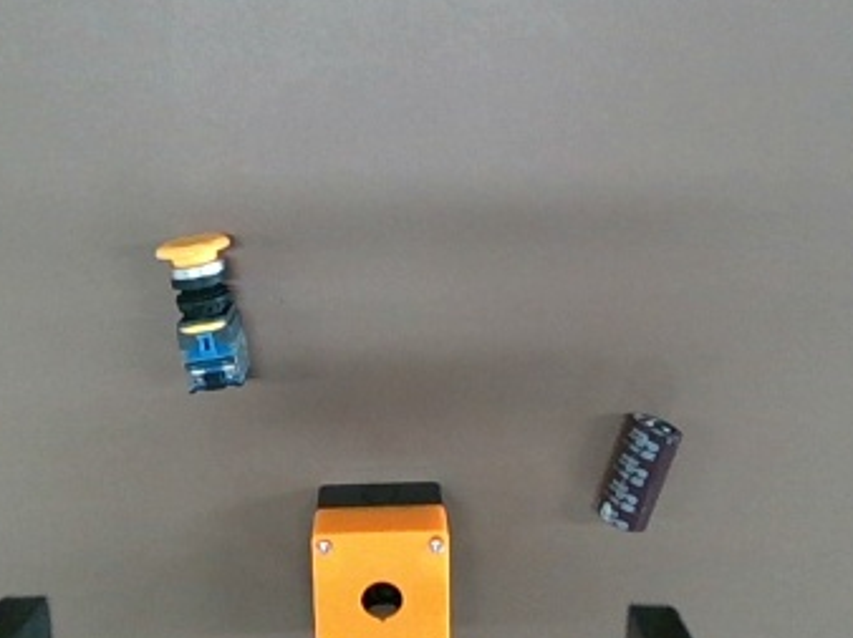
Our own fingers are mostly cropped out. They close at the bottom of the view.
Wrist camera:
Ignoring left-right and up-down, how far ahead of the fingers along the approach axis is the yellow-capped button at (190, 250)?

That'd be 35.1 centimetres.

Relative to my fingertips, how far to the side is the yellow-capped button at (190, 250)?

Roughly 10.1 centimetres left for the yellow-capped button at (190, 250).

